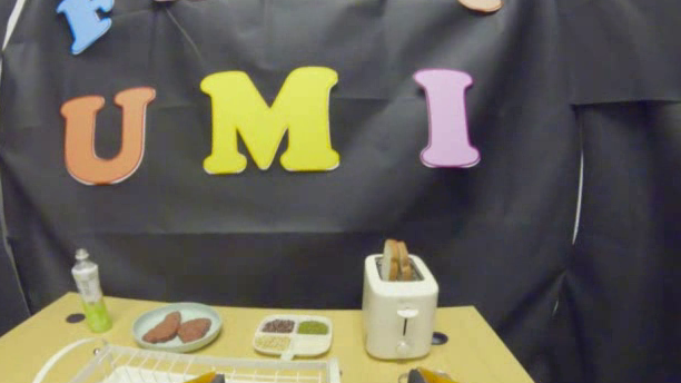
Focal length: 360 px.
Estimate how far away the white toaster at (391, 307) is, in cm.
65.5
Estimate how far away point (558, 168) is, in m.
0.850
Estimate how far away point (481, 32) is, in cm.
77.2
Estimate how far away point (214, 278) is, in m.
0.928
